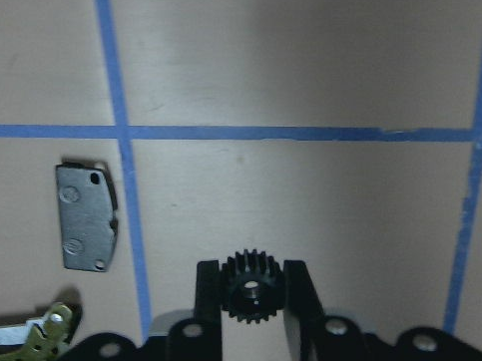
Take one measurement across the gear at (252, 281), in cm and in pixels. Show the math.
Actual size ≈ 2.2 cm
Endpoints: (252, 250), (252, 320)
Apparent size = 320 - 250 = 70 px
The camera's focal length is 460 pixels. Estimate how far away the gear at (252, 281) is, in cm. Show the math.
Distance = focal length × actual size / apparent size = 460 × 2.2 / 70 = 14.5 cm
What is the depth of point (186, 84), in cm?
31.2
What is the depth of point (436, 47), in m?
0.291
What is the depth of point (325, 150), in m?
0.322
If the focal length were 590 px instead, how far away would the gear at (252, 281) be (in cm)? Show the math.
Distance = focal length × actual size / apparent size = 590 × 2.2 / 70 = 18.5 cm
